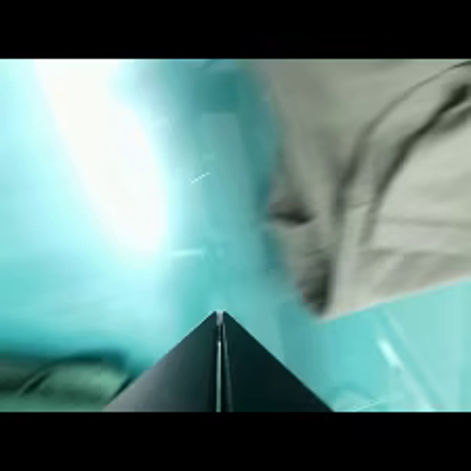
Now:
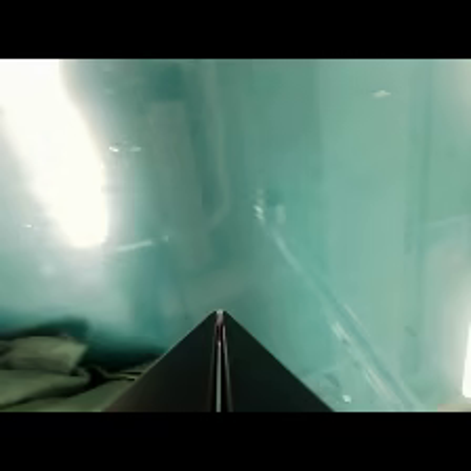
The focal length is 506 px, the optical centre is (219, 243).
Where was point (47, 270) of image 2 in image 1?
[84, 300]
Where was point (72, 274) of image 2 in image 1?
[110, 305]
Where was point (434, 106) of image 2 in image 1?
out of view
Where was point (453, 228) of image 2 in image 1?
out of view
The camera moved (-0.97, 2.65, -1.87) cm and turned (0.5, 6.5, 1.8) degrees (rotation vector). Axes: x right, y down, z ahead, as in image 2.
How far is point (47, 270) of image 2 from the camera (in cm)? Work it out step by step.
Same point in image 1: (84, 300)
Lens distortion: small
With the camera's turn undone = (84, 300) rotated by (-0.5, -6.5, -1.8) degrees = (22, 312)
Parallax in y = 312 - 270 = 42 px
Pixels from centre = 312 - 243 = 69 px
Depth = (focal length * move down - pixels from centre * move ahead) / parallax = (506 * 2.65 - 69 * (-1.87)) / 42 = (1340.9 - (-129.03)) / 42 = 1469.93 / 42 = 35.0 cm
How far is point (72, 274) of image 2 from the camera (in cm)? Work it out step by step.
Same point in image 1: (110, 305)
Lens distortion: small
With the camera's turn undone = (110, 305) rotated by (-0.5, -6.5, -1.8) degrees = (50, 316)
Parallax in y = 316 - 274 = 42 px
Pixels from centre = 316 - 243 = 73 px
Depth = (focal length * move down - pixels from centre * move ahead) / parallax = (506 * 2.65 - 73 * (-1.87)) / 42 = (1340.9 - (-136.51)) / 42 = 1477.41 / 42 = 35.2 cm
